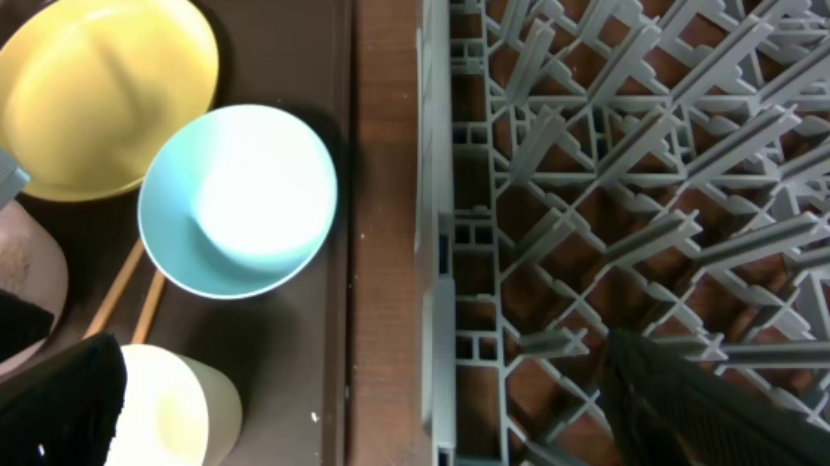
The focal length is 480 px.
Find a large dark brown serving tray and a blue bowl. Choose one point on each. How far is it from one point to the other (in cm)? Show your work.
Large dark brown serving tray: at (275, 3), depth ≈ 38.4 cm
Blue bowl: at (239, 186), depth ≈ 32.5 cm
Offset across the image ≈ 14.8 cm
Depth offset = 38.4 − 32.5 = 5.9 cm
Straight-line distance = √(offset across the image² + depth offset²) = √(14.8² + 5.9²) = 15.9 cm
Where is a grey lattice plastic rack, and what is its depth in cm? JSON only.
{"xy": [625, 205], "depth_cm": 29.7}
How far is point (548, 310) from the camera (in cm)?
28.4
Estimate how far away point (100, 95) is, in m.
0.369
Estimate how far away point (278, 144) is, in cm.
31.2
